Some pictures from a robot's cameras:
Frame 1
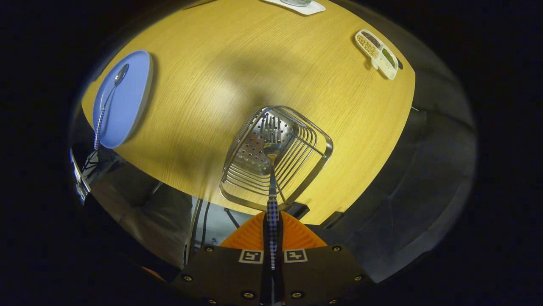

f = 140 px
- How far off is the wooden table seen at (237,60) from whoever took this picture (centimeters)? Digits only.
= 13.8
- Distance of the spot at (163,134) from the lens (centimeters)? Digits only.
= 15.8
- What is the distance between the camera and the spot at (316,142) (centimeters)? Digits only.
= 21.8
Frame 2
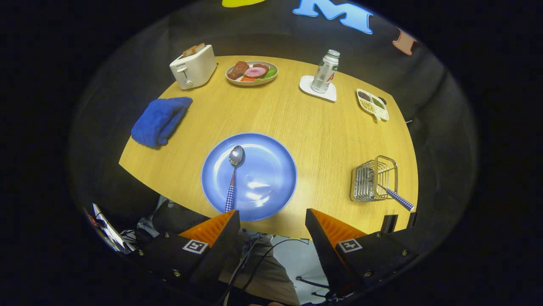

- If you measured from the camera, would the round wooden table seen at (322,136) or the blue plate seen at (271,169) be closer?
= blue plate
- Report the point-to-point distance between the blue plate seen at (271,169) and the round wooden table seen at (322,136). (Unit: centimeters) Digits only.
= 17.2
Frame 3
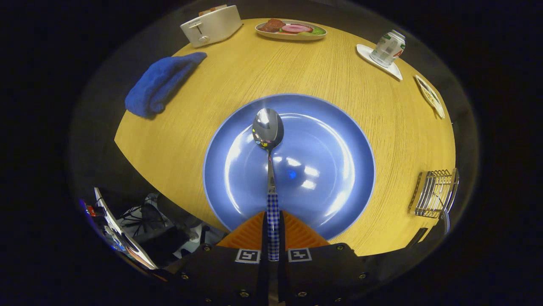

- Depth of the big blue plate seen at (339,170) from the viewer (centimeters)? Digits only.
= 16.4
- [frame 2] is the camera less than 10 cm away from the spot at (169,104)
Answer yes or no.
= no
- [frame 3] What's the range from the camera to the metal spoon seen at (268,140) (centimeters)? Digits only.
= 15.8
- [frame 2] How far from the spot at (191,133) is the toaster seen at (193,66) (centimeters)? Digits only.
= 27.3
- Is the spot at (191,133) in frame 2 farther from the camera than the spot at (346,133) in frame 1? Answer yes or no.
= yes
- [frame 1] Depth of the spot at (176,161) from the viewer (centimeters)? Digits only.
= 18.2
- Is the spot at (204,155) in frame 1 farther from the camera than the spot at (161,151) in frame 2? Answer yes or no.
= no
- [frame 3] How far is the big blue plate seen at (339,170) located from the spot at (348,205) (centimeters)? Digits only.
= 5.2
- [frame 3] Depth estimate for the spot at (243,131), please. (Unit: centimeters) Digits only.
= 17.0
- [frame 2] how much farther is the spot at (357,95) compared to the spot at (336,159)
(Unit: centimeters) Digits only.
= 10.5
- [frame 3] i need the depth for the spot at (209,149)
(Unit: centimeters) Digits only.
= 14.7
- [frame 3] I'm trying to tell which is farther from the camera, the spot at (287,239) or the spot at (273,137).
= spot at (273,137)
